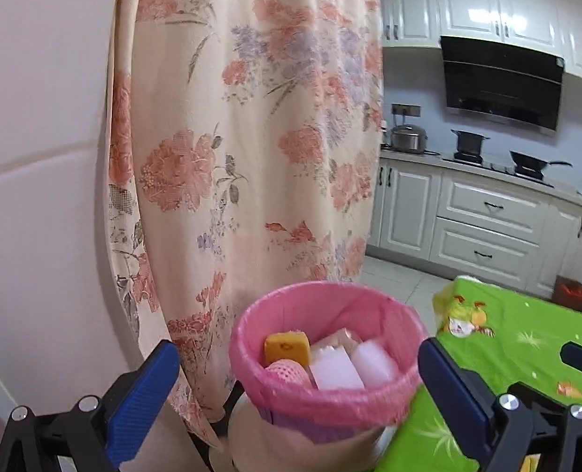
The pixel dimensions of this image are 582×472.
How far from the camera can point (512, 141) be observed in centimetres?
160.6

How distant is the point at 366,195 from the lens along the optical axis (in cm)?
74.1

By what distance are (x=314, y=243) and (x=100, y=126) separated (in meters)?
0.400

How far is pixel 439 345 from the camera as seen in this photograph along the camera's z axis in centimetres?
9.3

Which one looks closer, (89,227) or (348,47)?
(89,227)

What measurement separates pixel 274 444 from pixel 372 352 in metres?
0.195

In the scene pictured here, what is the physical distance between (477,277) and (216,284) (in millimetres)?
1787

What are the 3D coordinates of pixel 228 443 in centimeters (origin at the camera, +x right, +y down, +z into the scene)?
(-11.0, 34.8, 39.0)

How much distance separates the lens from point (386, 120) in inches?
88.29

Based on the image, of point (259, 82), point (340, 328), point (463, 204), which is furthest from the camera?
point (463, 204)

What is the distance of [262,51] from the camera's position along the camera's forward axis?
1.256 ft

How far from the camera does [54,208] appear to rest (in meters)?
0.196

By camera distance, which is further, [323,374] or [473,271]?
[473,271]

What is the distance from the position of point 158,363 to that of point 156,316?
248 mm

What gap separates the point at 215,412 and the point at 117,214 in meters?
0.344

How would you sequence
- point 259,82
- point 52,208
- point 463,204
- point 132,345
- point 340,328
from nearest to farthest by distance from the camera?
point 52,208
point 132,345
point 259,82
point 340,328
point 463,204

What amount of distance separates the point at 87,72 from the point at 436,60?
2.352m

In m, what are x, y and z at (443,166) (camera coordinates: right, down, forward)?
(0.933, -0.449, 1.578)

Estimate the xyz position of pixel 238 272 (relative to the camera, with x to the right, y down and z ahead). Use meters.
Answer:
(-0.083, 0.058, 0.455)

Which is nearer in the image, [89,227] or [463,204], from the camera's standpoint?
[89,227]

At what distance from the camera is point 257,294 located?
1.656 ft

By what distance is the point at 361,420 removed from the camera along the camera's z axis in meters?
0.221

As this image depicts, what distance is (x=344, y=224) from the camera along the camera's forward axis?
681mm
